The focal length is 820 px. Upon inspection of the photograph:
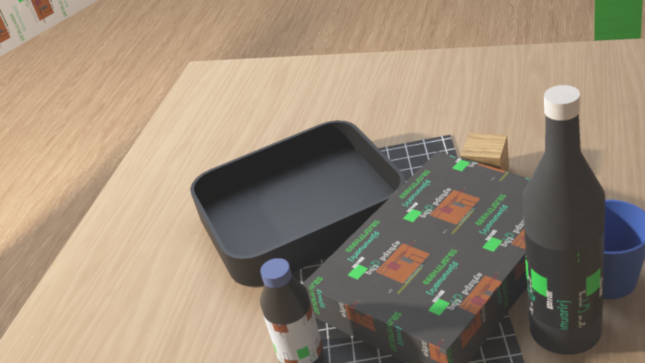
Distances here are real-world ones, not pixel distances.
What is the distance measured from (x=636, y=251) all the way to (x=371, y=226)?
305mm

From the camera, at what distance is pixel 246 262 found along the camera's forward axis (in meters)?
1.01

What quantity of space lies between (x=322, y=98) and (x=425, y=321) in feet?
1.94

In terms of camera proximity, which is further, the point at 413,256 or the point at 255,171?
the point at 255,171

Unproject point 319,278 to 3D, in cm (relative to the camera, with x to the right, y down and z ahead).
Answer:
(-0.4, 11.2, 94.6)

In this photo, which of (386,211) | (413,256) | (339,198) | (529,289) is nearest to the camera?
(529,289)

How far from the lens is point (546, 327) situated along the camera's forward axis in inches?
33.61

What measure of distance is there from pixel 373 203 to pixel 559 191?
331mm

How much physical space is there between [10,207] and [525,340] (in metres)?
2.22

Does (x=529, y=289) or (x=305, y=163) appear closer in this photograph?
(x=529, y=289)

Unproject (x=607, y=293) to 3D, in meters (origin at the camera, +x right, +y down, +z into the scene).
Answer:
(0.315, 0.124, 0.907)

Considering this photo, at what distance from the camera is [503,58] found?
4.460 feet

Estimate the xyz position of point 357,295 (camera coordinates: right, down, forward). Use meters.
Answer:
(0.039, 0.127, 0.913)

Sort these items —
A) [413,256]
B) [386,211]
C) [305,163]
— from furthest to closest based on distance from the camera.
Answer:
[305,163]
[386,211]
[413,256]

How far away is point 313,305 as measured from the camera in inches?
37.65

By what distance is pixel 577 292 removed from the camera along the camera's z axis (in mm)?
809

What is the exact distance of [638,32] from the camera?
2.52 meters

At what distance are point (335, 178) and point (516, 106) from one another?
30.3cm

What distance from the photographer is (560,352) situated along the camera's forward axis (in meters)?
0.87

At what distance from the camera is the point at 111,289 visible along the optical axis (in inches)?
42.74

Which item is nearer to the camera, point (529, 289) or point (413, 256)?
point (529, 289)

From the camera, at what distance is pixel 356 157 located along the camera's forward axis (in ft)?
3.96

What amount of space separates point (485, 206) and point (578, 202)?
24.4cm
